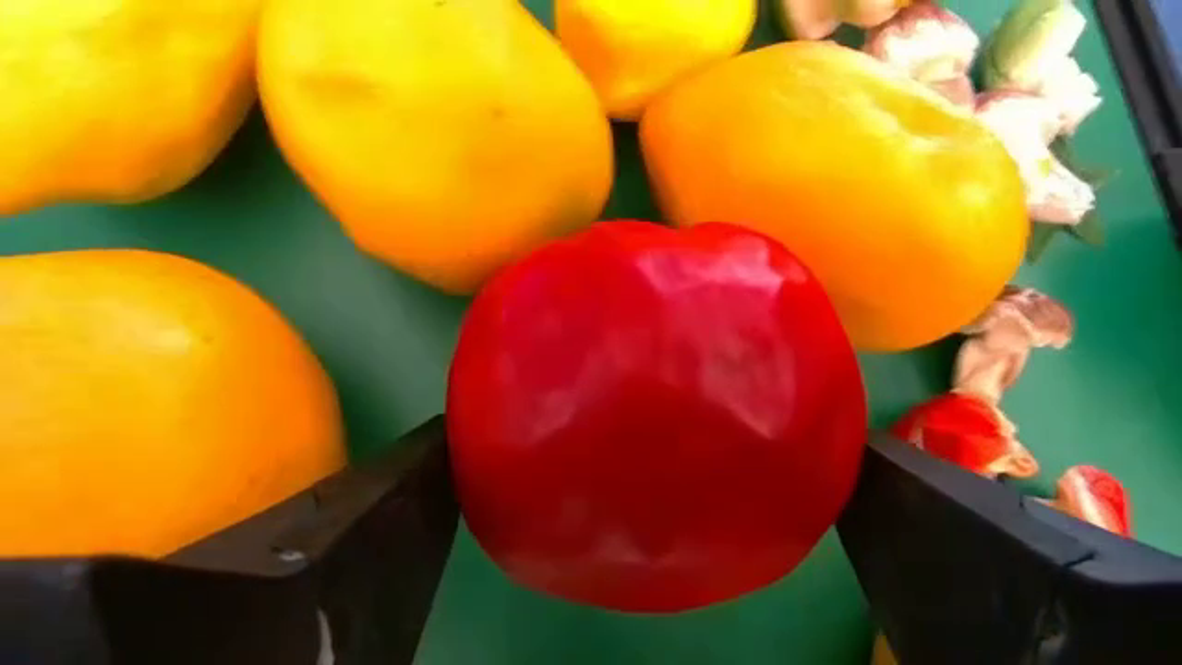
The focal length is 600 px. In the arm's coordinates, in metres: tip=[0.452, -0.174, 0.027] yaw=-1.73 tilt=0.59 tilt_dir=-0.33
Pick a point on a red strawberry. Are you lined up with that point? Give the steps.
Red strawberry: pixel (656, 416)
Spot straight below the gripper: (651, 443)
Gap right in the image ≈ -0.006 m
Gap up in the image ≈ 0.001 m
Image right, in the arm's axes = (cos(yaw), sin(yaw)) = (cos(-1.73), sin(-1.73)) = (-0.159, -0.987)
Image up, in the arm's axes = (-sin(yaw), cos(yaw)) = (0.987, -0.159)
Move = gap right · image right + gap up · image up = -0.006 · (-0.159, -0.987) + 0.001 · (0.987, -0.159) = (0.002, 0.006) m
New position = tip + move = (0.452, -0.174) + (0.002, 0.006) = (0.454, -0.168) m
Length of the move = √(0.002² + 0.006²) = 0.006 m
Lined up (within 0.02 m)? 0.006 < 0.02, so yes
